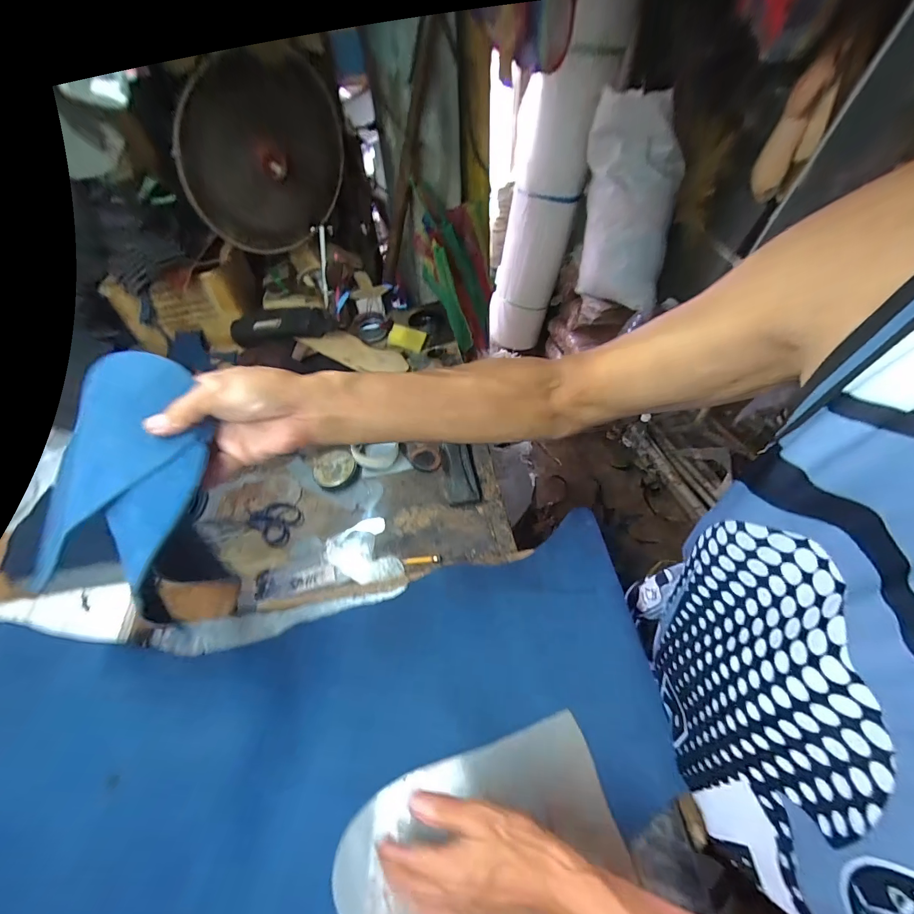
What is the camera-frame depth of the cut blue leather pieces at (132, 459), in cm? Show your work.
Edges: (112, 353), (41, 590)
Physical size parallel to the image plane ~ 19.2 cm
Size in pixels = sqrt((112 - 41)**2 + (590 - 353)**2) = 247 px
Focal length ~ 390 px
Distance from the camera = focal length * physical size / size in pixels = 390 * 19.2 / 247 = 30.3 cm
